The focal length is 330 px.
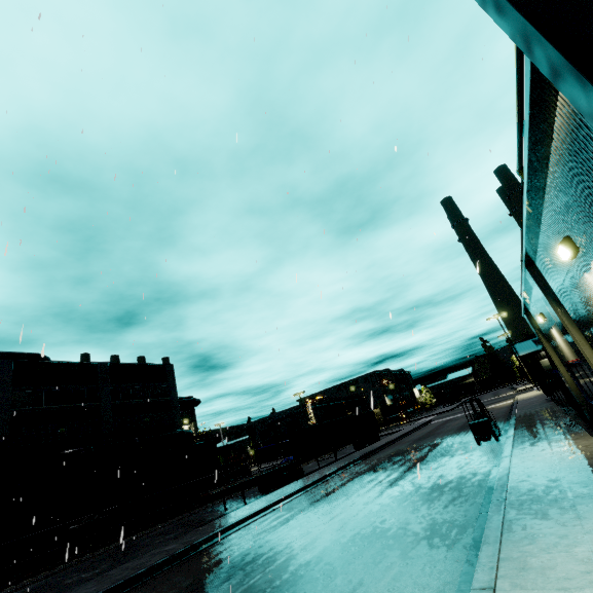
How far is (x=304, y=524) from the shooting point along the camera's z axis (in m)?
12.3

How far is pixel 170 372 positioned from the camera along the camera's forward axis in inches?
1531

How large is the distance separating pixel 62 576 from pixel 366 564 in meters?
17.4

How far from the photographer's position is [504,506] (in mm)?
7579

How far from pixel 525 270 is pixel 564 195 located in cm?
496

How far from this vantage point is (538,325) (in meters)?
14.8

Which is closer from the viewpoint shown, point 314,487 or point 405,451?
point 314,487

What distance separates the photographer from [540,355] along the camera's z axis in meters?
68.3

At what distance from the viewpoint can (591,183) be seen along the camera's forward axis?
3675 mm

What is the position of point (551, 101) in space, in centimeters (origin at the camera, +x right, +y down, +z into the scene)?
(252, -194, 339)

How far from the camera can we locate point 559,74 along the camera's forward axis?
124 cm

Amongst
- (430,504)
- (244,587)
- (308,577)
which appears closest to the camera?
(308,577)

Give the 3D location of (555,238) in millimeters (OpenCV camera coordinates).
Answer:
(4467, -993, 5896)

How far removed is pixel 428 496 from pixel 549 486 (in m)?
4.15

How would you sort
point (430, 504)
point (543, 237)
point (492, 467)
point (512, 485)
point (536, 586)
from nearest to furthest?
point (536, 586) → point (543, 237) → point (512, 485) → point (430, 504) → point (492, 467)

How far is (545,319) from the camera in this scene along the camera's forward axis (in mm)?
11673

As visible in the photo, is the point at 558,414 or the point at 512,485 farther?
the point at 558,414

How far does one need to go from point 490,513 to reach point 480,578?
286cm

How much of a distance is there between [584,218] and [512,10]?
412 centimetres

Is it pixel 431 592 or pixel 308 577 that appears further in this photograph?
pixel 308 577

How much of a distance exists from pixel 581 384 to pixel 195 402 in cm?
5555

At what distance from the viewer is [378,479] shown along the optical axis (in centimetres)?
1678

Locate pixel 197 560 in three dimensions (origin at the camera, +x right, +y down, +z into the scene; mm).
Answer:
(-3590, 9504, 11633)
